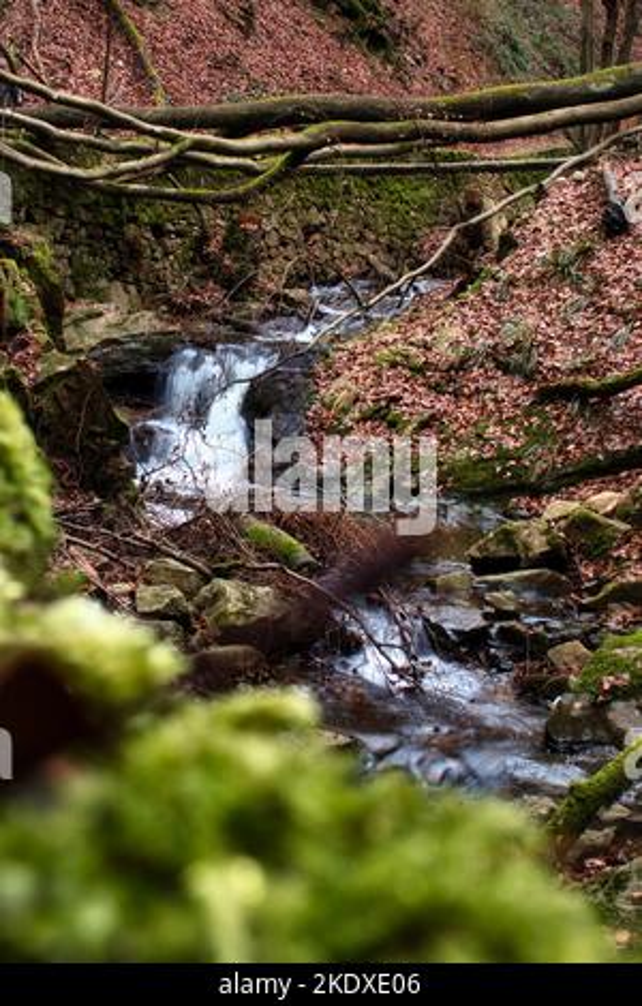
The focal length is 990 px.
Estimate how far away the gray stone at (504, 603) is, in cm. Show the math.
Endpoints: (484, 605), (521, 605)
Real span: about 36.8 cm
Span in pixels = 521 - 484 = 37 px
Depth = focal length * real span / span in pixels = 990 * 36.8 / 37 = 984.6 cm
